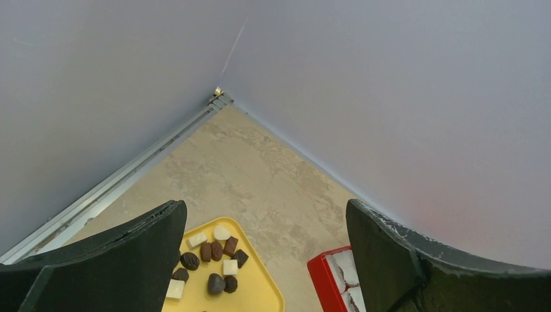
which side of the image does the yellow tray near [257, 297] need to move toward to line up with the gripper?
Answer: Right.
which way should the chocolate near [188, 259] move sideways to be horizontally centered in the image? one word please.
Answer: Right.
